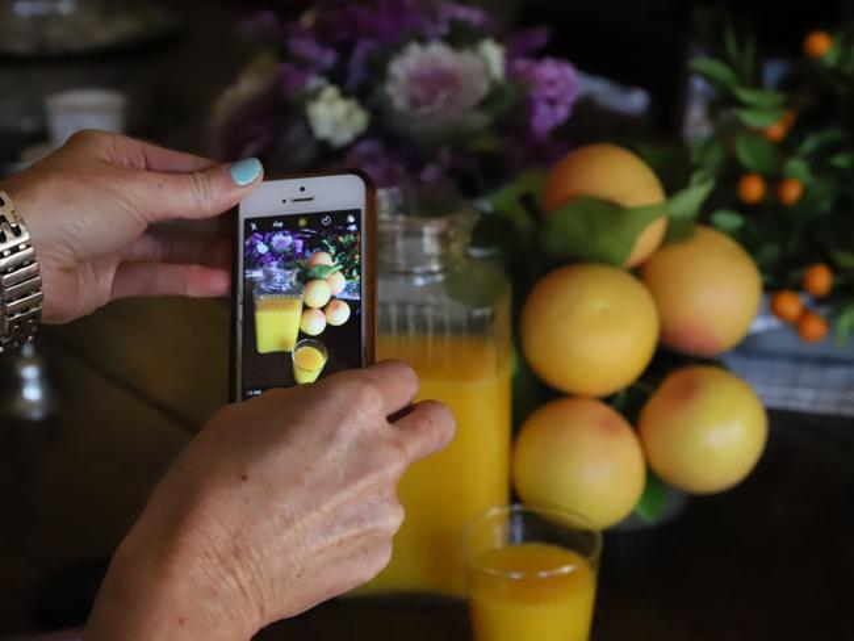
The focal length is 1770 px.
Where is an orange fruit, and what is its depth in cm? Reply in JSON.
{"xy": [589, 329], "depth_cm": 95.4}
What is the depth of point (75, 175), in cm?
94.2
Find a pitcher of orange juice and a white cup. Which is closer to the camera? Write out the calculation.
Pitcher of orange juice: pixel (453, 373), depth: about 96.2 cm
White cup: pixel (84, 112), depth: about 151.9 cm
Compare the depths: 96.2 < 151.9
Answer: pitcher of orange juice
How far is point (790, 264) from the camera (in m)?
1.136
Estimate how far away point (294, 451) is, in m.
0.810
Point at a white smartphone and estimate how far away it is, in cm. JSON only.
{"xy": [302, 281], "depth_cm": 91.5}
